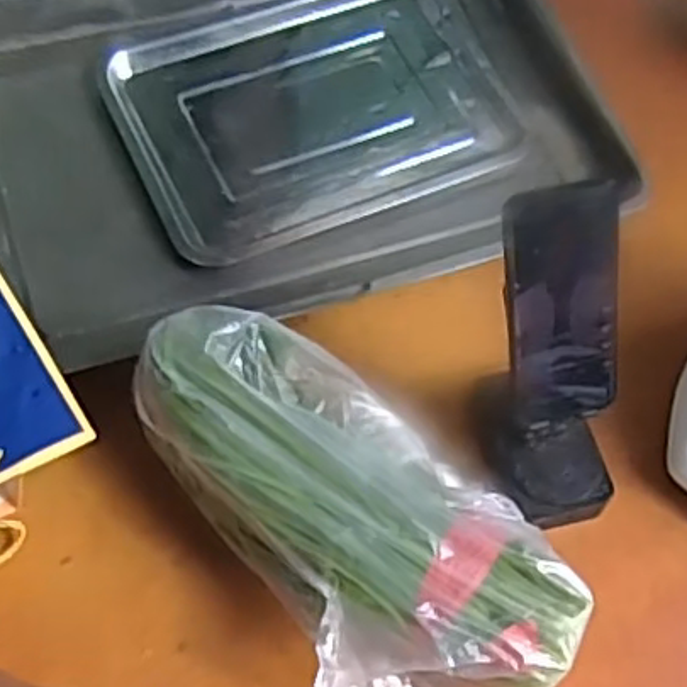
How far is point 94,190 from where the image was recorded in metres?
0.86

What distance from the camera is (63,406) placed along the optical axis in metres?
0.70

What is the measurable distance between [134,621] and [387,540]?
0.664 ft

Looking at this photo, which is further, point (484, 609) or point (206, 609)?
point (206, 609)

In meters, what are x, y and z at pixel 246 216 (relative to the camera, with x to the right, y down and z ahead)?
(-0.085, -0.111, 0.855)

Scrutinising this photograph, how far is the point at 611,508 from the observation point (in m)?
0.72

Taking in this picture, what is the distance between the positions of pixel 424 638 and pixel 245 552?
0.15 m

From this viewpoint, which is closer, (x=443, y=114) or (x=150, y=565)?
(x=150, y=565)

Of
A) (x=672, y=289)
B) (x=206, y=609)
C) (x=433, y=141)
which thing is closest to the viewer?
(x=206, y=609)

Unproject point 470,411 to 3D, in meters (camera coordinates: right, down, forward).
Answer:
(0.098, 0.053, 0.739)

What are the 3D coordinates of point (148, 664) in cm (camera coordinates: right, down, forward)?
(-13.6, 22.3, 66.1)

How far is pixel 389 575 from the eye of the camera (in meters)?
0.60

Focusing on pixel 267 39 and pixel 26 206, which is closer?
pixel 26 206

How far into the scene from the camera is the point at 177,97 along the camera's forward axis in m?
0.92

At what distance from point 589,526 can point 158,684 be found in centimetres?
33.7

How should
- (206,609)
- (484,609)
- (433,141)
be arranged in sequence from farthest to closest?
(433,141)
(206,609)
(484,609)

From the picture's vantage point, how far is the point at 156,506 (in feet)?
2.35

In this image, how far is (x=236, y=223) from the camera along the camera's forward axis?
85.0cm

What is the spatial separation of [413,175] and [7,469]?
44.4 centimetres

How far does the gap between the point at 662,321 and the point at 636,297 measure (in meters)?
0.03

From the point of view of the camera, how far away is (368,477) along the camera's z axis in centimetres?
63.7

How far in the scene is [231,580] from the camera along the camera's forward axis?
0.70 m
